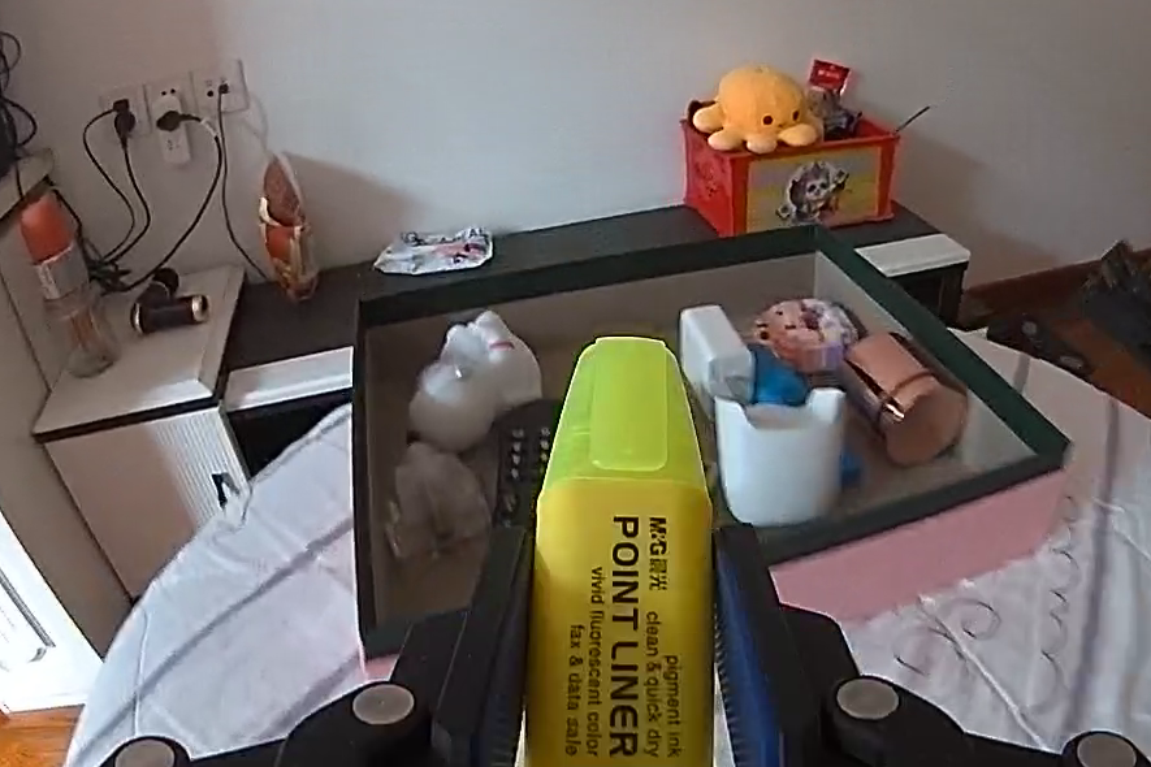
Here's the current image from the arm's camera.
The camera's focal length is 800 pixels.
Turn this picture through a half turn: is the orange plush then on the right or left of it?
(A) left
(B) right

A

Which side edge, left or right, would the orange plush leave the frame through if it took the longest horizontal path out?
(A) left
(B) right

A

